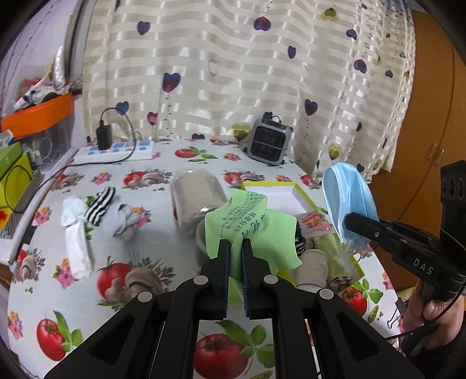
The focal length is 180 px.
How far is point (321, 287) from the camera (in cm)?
19.9
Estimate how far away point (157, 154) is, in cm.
48.3
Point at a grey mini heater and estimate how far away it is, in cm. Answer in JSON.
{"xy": [269, 141], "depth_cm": 51.2}
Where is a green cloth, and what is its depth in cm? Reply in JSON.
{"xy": [250, 224], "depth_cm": 12.9}
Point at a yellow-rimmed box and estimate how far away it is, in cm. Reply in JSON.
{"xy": [294, 191], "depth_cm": 43.4}
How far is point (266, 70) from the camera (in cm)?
48.3
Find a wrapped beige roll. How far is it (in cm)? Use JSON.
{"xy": [195, 201], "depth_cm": 26.5}
